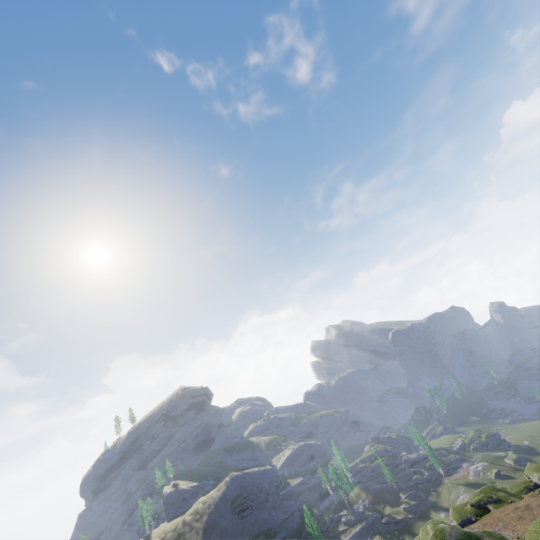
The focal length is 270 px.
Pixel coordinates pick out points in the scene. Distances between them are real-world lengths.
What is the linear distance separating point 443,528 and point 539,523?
28.5ft

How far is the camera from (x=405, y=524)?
77625 mm

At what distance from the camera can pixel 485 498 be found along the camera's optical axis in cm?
4231

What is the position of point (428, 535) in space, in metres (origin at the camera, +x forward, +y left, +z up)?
(42.00, -24.61, -41.28)

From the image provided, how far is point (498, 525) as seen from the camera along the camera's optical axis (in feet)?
121

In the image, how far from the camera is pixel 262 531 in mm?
79625

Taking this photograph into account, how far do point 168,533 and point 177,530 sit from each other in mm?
2603

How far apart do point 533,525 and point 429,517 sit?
75090 mm

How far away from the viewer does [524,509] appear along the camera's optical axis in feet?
124

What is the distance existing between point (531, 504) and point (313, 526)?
62272 mm

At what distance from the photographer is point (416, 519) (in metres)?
77.9

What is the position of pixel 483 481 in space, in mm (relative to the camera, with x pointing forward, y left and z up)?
(79188, -62484, -61989)

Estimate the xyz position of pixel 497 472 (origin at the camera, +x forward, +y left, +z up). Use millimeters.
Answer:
(78688, -66270, -59139)

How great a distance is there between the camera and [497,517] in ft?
125

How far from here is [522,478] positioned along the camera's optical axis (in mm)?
74875

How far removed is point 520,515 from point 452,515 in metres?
9.42

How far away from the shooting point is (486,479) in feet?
261
